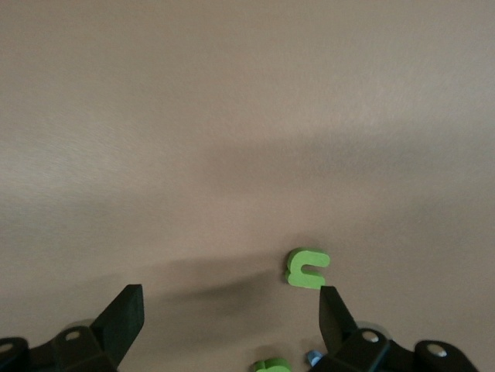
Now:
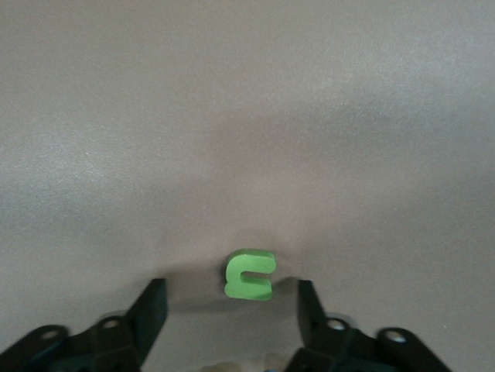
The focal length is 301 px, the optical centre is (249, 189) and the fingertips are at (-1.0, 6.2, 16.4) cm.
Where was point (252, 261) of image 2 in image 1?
[312, 256]
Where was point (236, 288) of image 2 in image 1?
[298, 278]
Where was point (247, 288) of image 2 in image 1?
[307, 279]
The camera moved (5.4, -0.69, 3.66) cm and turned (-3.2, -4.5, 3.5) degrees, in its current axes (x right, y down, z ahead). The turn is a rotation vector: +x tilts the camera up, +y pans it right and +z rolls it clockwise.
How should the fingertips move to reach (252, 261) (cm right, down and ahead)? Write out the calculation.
Match in image 1: (312, 256)
Lens distortion: small
Without the rotation = (312, 256) rotated by (3.2, 4.5, -3.5) degrees = (340, 235)
Disparity in x = 340 - 252 = 88 px
Pixels from centre = 340 - 249 = 91 px
Depth = (focal length × move right - pixels from centre × move ahead) / disparity = (301 × 5.4 - 91 × 3.66) / 88 = (1625.4 - 333.06) / 88 = 1292.34 / 88 = 14.7 cm
Right of the camera = (x - centre x) × depth / focal length = (252 - 249) × 14.7 / 301 = 0.1 cm
Down from the camera = (y - centre y) × depth / focal length = (261 - 189) × 14.7 / 301 = 3.5 cm
Offset = (right, down, depth) - fingertips = (0.1, 3.5, 14.7) - (-1.0, 6.2, 16.4) = (1.1, -2.7, -1.7) cm
Would closing now pinch that exact spot? no
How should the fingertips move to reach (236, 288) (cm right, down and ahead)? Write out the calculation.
Match in image 1: (298, 278)
Lens distortion: small
Without the rotation = (298, 278) rotated by (3.2, 4.5, -3.5) degrees = (327, 257)
Disparity in x = 327 - 236 = 91 px
Pixels from centre = 327 - 249 = 78 px
Depth = (focal length × move right - pixels from centre × move ahead) / disparity = (301 × 5.4 - 78 × 3.66) / 91 = (1625.4 - 285.48) / 91 = 1339.92 / 91 = 14.7 cm
Right of the camera = (x - centre x) × depth / focal length = (236 - 249) × 14.7 / 301 = -0.6 cm
Down from the camera = (y - centre y) × depth / focal length = (288 - 189) × 14.7 / 301 = 4.8 cm
Offset = (right, down, depth) - fingertips = (-0.6, 4.8, 14.7) - (-1.0, 6.2, 16.4) = (0.4, -1.4, -1.7) cm
Would closing now pinch that exact spot? maybe
